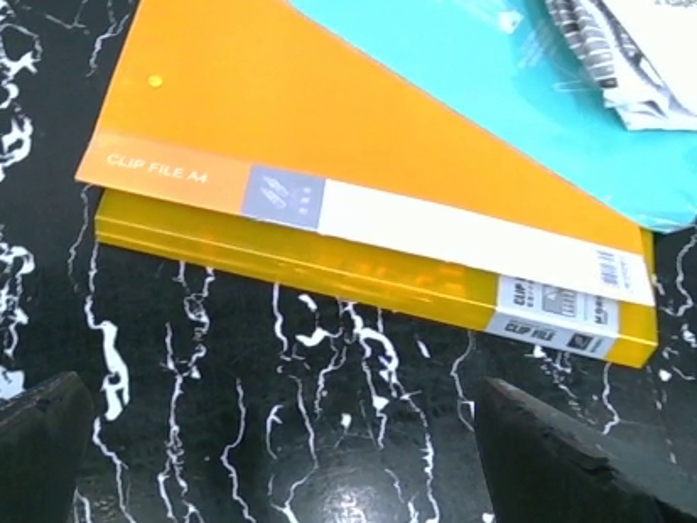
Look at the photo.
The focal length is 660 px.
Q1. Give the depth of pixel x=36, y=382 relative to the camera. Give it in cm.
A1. ~32.4 centimetres.

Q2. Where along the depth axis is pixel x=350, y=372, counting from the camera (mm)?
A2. ~356 millimetres.

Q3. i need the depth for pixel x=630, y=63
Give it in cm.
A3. ~40.7 centimetres.

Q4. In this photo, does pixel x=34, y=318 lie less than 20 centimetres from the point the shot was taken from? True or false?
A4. False.

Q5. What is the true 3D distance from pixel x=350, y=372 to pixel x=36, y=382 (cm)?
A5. ~16.5 centimetres.

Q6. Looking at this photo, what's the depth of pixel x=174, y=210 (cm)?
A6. ~34.6 centimetres.

